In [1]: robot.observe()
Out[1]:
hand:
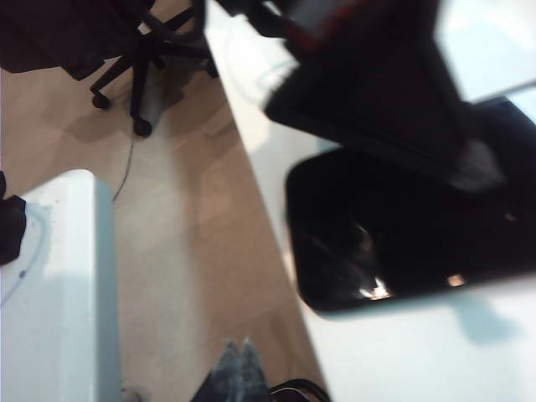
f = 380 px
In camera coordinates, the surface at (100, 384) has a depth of 20.7cm.
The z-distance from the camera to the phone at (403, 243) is 16.5cm.
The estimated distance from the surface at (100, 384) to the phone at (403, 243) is 17.6cm.
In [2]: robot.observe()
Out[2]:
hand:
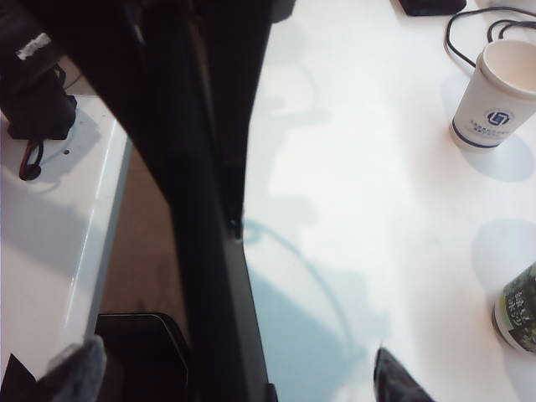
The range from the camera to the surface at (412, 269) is 33.3cm.
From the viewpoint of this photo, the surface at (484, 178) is 38.7cm away.
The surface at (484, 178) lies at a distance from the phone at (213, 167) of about 37.2cm.
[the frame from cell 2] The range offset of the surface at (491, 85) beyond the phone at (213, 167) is 24.2cm.
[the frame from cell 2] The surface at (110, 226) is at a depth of 35.4cm.
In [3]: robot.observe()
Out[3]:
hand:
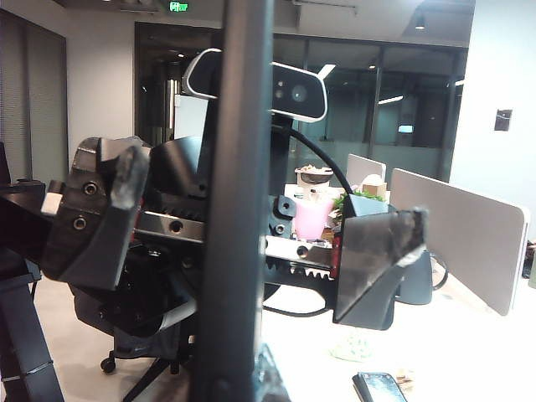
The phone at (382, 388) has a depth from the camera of 74.3cm.
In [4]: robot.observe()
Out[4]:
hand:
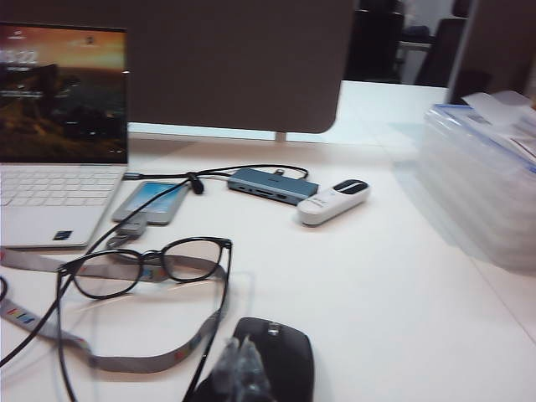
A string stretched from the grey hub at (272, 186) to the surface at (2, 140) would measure 39.0cm.
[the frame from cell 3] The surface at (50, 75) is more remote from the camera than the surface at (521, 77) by 146.0cm.
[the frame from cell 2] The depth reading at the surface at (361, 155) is 39.6cm.
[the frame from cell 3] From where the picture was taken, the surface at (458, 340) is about 99.0cm away.
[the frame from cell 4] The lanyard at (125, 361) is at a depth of 26.4cm.
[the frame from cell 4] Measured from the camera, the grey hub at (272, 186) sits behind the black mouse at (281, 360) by 28.5cm.
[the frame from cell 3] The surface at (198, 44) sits 512.5cm from the camera.
